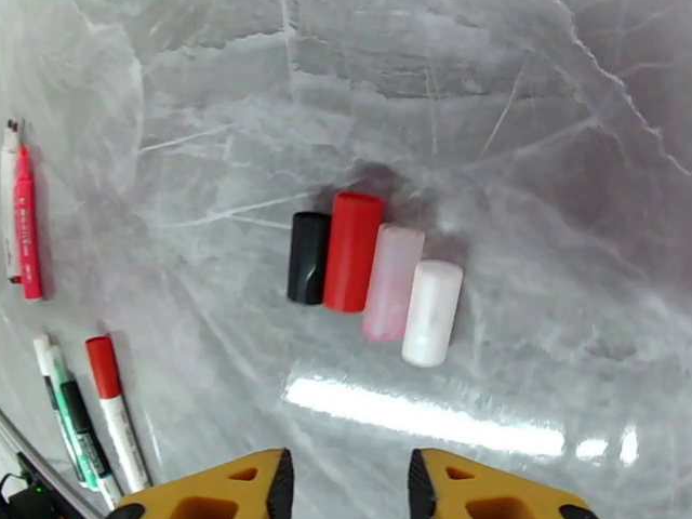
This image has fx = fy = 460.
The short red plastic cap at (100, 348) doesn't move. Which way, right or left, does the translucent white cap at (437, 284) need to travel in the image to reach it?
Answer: left
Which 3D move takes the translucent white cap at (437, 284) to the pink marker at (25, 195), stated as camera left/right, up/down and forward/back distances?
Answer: 27.2cm to the left, 4.8cm up, 14.0cm forward
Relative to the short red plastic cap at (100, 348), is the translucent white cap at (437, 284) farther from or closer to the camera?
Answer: closer
